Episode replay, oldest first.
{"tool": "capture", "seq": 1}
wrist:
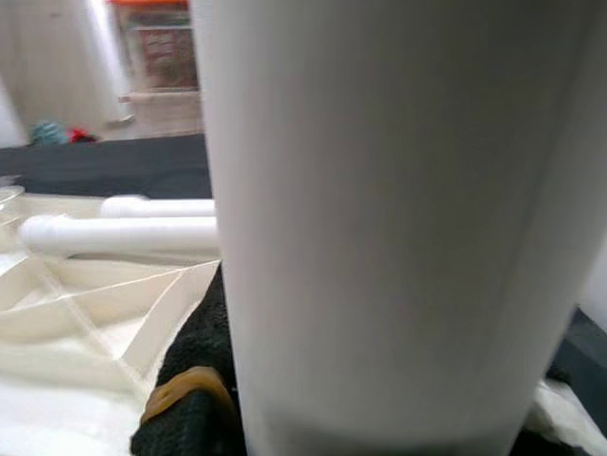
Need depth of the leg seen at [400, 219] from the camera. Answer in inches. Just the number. 1.6
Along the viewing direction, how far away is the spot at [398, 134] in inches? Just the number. 1.5
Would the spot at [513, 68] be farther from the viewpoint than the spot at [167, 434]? No.
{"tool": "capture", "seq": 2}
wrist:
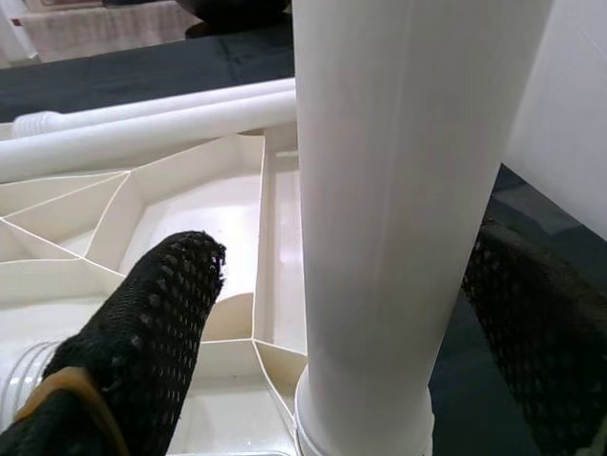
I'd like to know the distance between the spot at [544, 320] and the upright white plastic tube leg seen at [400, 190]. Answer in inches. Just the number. 1.4
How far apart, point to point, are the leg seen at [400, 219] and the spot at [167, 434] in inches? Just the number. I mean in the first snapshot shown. 1.9
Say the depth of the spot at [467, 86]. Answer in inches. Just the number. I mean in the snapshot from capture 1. 1.4
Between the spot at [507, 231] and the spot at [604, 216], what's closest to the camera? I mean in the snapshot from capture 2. spot at [507, 231]
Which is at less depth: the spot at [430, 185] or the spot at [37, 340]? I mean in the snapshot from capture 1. spot at [430, 185]
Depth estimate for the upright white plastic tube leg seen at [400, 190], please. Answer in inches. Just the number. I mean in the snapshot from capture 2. 2.2
